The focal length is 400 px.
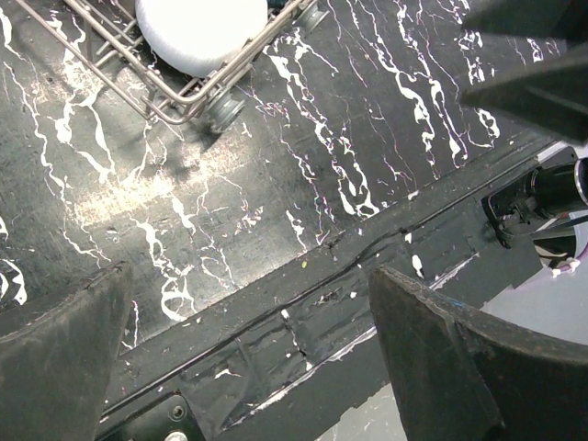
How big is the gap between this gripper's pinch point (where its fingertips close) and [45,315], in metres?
0.074

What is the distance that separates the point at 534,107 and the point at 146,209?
0.964ft

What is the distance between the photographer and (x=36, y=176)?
29.3 cm

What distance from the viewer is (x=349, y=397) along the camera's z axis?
38.4 cm

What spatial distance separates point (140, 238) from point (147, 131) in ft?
0.309

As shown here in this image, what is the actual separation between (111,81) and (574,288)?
24.20 inches

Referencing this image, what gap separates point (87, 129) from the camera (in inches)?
12.45

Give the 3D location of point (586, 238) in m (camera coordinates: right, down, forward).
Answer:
(0.403, 0.025, 0.585)

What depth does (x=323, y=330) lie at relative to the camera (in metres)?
0.387

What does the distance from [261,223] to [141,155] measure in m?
0.123

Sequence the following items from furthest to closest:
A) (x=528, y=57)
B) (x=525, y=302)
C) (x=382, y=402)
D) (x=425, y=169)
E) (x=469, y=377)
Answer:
(x=528, y=57) → (x=525, y=302) → (x=425, y=169) → (x=382, y=402) → (x=469, y=377)

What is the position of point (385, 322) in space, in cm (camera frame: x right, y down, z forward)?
(3.0, 3.4, 13.6)

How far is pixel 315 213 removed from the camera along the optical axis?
0.401m

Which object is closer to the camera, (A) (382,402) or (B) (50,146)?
(B) (50,146)

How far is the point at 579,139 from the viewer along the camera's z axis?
0.896 ft

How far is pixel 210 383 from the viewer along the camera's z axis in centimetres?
33.3

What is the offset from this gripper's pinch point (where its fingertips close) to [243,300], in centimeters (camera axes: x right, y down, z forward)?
(-2.9, 5.4, 20.9)

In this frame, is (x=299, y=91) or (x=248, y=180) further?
(x=299, y=91)

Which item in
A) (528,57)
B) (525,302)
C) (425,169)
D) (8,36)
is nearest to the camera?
(8,36)

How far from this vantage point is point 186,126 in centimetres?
35.5

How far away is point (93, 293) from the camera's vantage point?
0.110 m

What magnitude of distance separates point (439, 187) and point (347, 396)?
25.9cm

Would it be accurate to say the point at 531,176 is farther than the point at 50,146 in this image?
Yes

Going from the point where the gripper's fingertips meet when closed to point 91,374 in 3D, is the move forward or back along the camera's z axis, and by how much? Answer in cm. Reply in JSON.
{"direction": "back", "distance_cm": 4.0}

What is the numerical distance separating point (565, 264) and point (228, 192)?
466 mm

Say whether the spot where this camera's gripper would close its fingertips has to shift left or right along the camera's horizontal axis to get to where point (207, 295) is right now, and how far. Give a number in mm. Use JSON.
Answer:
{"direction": "left", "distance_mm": 59}

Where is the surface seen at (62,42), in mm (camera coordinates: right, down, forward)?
(-192, -147, 310)
